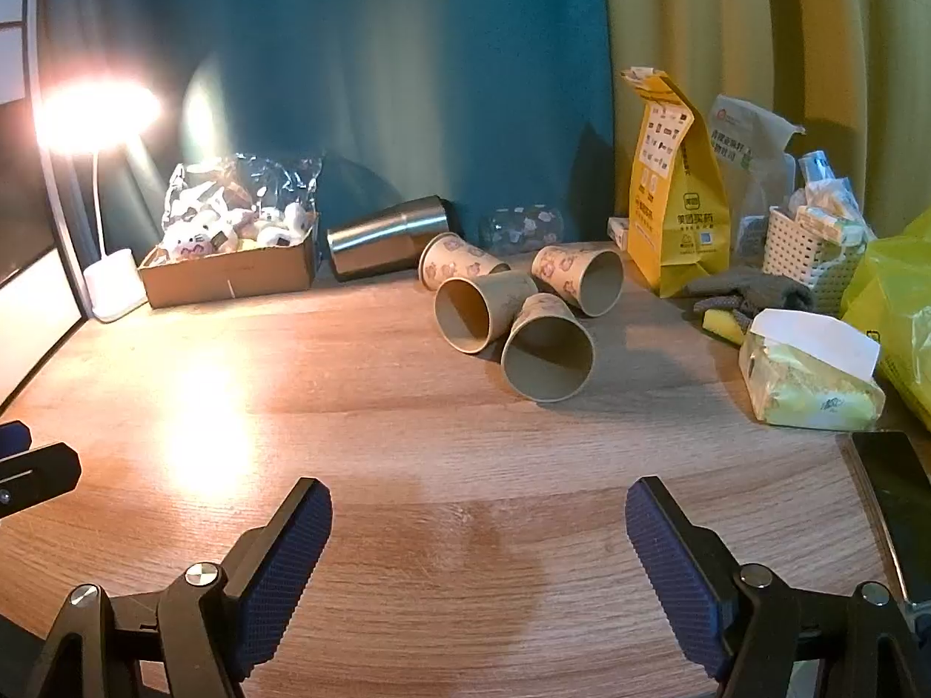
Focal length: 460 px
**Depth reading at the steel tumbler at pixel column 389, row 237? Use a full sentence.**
The estimated depth of the steel tumbler at pixel column 389, row 237 from the camera is 549 mm.

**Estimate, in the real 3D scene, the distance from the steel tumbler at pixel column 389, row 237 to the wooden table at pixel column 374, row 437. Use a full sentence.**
Measured in 3D, the distance from the steel tumbler at pixel column 389, row 237 to the wooden table at pixel column 374, row 437 is 301 mm.

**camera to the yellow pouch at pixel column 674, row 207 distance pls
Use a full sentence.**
The picture puts the yellow pouch at pixel column 674, row 207 at a depth of 452 mm.

